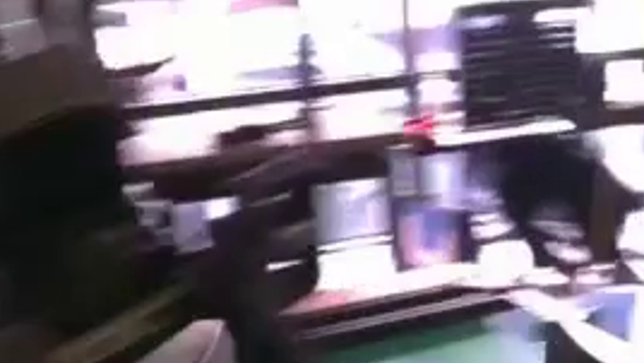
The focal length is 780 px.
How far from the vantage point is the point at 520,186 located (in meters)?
3.335

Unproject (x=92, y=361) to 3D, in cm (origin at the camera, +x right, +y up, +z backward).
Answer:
(-7.3, -5.7, -24.8)

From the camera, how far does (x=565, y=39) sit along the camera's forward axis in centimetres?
255.5

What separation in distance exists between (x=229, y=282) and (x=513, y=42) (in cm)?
242.8

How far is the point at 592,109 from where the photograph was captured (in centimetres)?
261.4

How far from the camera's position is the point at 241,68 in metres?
2.622

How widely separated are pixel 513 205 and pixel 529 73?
91.8 cm

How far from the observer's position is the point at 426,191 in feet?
10.785

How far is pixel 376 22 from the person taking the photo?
11.914 ft

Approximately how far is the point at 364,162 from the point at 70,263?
91.4 cm

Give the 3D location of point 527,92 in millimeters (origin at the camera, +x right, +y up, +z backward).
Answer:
(671, 288, -2584)

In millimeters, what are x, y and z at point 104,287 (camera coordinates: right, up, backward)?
(-71, -35, -257)

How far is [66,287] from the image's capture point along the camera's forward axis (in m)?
0.255

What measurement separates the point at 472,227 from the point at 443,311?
2.443 m

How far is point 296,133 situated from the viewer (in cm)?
116.1

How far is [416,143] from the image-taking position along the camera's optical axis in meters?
2.680
